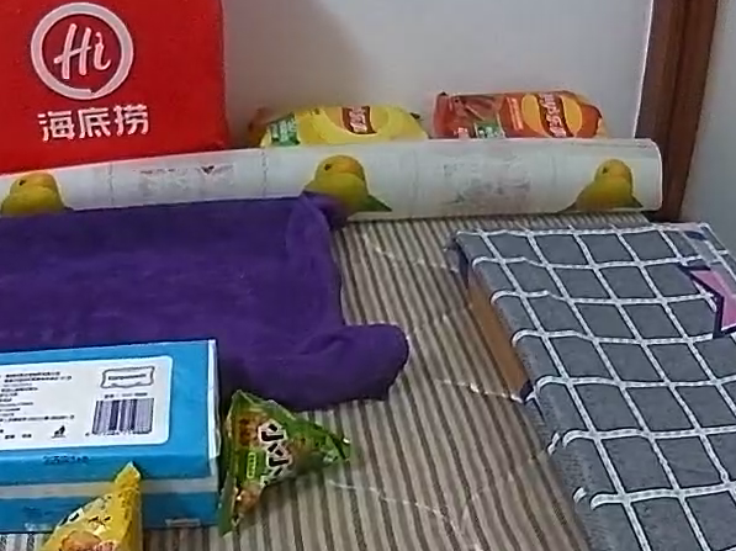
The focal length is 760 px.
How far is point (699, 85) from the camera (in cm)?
69.3
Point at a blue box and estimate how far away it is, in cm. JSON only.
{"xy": [30, 433], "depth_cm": 36.3}
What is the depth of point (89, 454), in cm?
35.6
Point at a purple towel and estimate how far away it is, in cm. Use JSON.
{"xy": [242, 276], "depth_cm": 56.7}
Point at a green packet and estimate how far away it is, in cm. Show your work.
Location: (269, 444)
Endpoints: (231, 398), (281, 481)
Apparent size = sqrt((281 - 231)^2 + (481 - 398)^2) = 97 px
True size: about 5.1 cm
Depth = focal length * true size / apparent size = 760 * 5.1 / 97 = 40.0 cm
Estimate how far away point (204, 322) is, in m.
0.528
